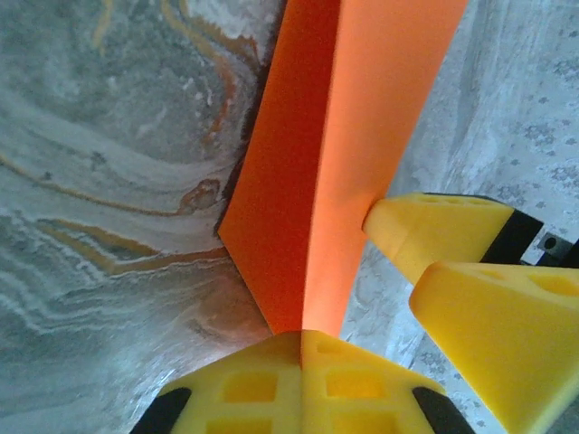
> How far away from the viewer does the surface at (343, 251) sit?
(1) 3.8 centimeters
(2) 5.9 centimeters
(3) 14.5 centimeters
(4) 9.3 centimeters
(3)
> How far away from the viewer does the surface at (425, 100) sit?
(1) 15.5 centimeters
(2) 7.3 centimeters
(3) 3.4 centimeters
(1)
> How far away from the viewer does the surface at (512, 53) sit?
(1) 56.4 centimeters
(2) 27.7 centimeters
(2)
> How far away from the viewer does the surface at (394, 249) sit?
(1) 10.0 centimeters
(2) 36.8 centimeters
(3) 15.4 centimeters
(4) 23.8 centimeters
(3)
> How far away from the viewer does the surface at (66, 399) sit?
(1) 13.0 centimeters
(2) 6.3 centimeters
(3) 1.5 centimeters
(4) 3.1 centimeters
(2)
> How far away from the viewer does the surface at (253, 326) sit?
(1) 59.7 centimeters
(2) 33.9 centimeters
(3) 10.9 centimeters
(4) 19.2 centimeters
(3)
